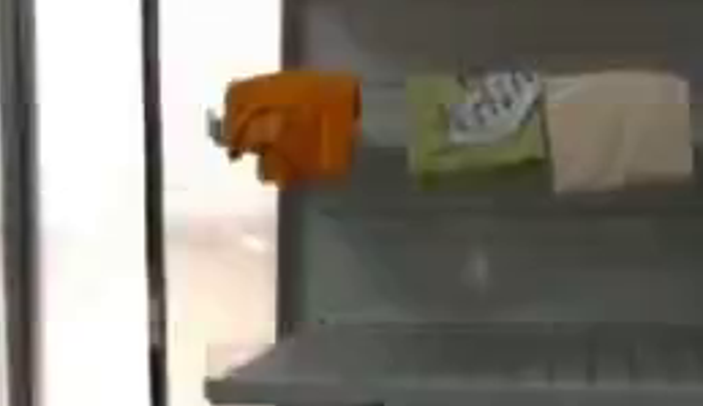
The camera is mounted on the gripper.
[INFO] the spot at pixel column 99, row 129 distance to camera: 2.04 m
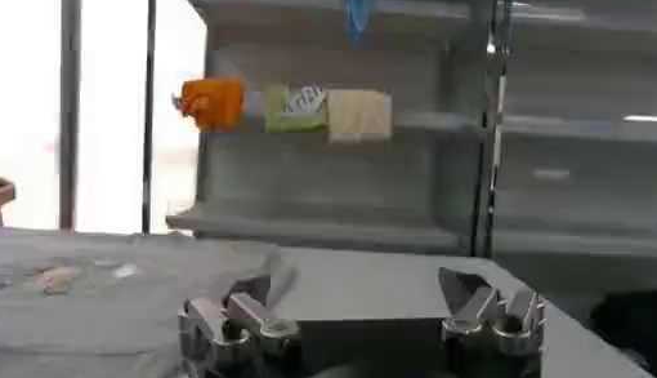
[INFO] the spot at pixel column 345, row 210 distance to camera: 1.56 m
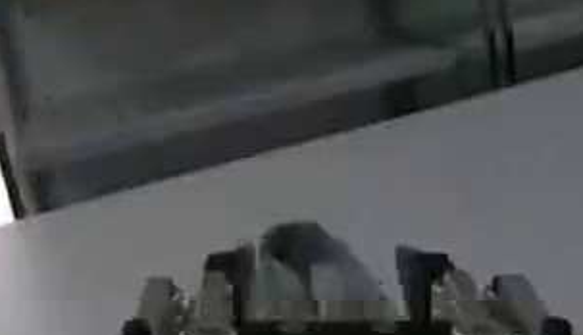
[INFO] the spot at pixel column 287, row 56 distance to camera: 1.50 m
